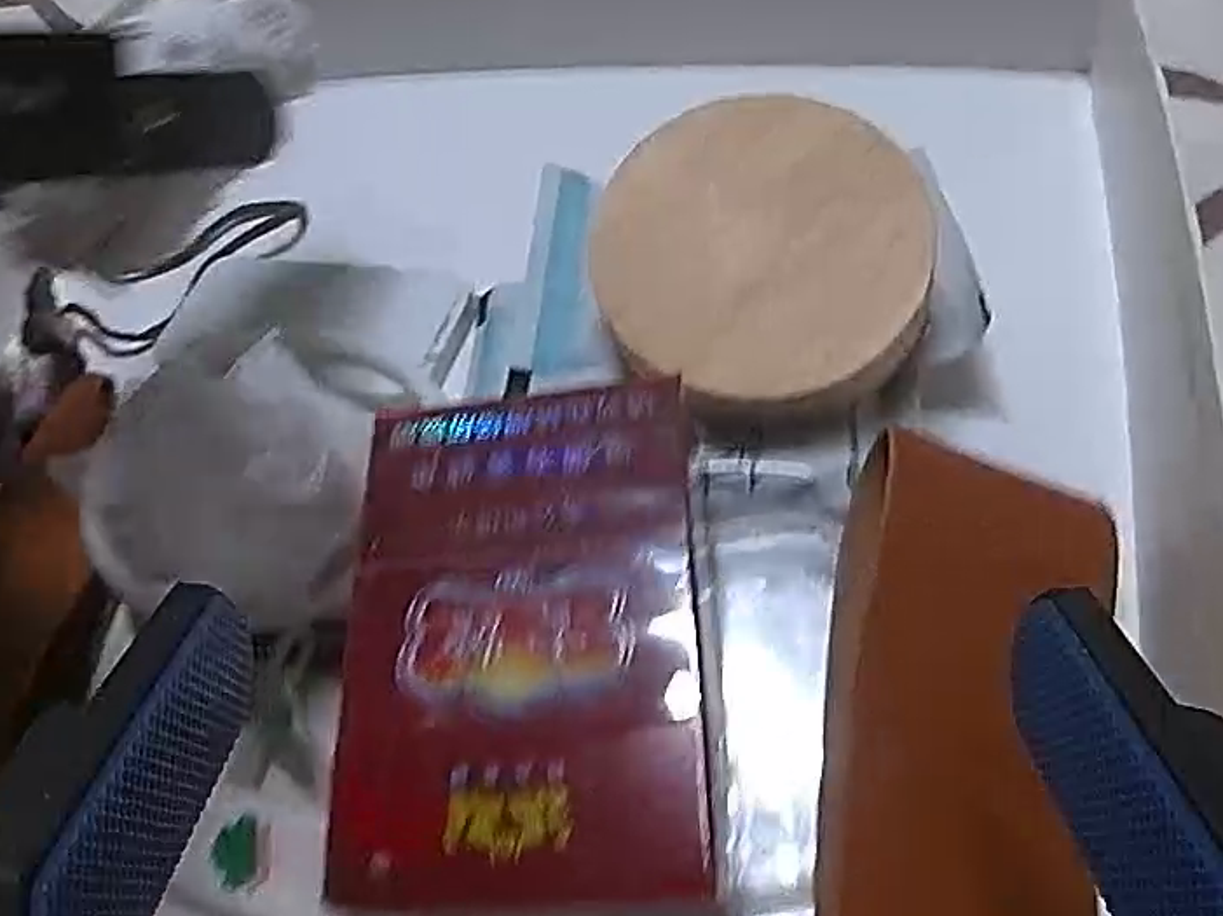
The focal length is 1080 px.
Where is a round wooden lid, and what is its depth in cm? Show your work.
Location: (766, 238)
Endpoints: (588, 254), (934, 254)
Apparent span = 934 - 588 = 346 px
Actual span ~ 6.6 cm
Depth = focal length * actual span / apparent span = 1080 * 6.6 / 346 = 20.6 cm
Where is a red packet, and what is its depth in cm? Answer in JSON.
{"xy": [524, 758], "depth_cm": 13.9}
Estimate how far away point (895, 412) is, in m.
0.200
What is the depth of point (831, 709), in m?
0.151
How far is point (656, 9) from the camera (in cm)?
30.5
